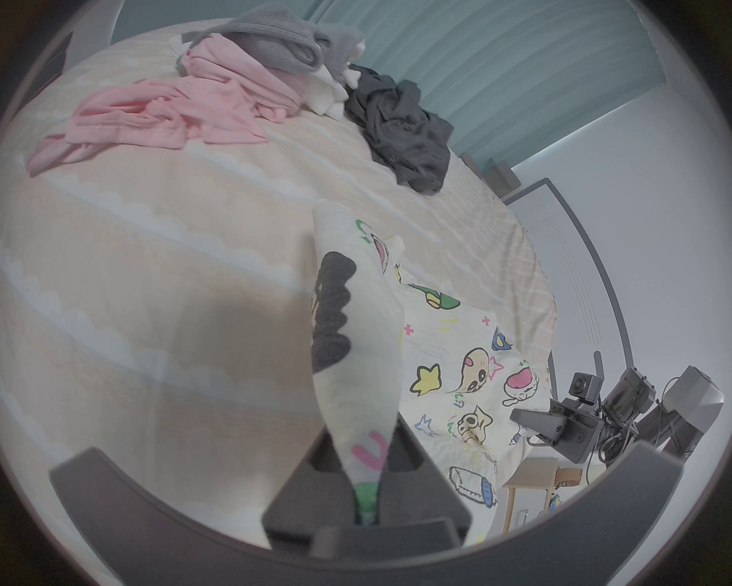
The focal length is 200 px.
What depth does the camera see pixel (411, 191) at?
Depth: 0.315 metres.
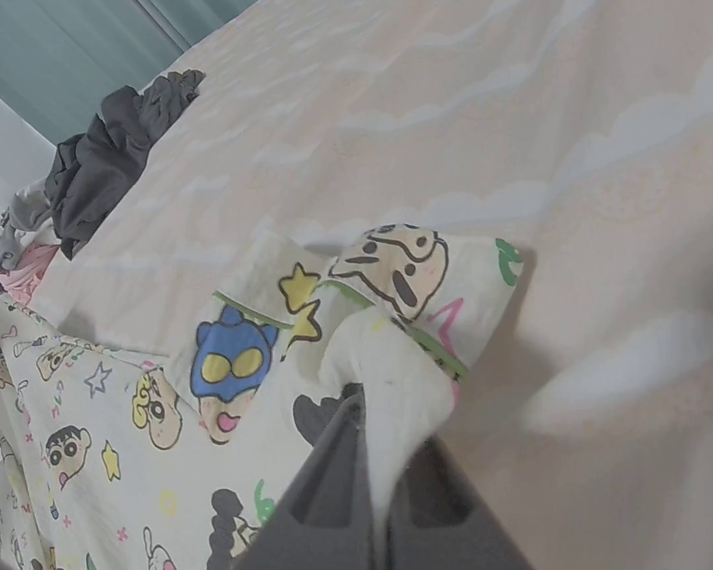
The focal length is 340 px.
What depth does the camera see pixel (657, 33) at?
Depth: 0.066 metres.
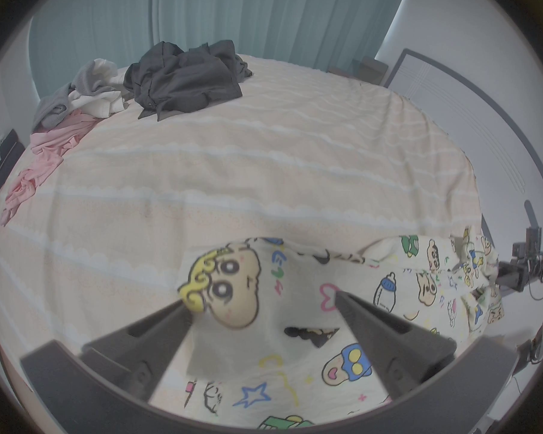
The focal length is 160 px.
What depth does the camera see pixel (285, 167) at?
Depth: 0.187 metres.
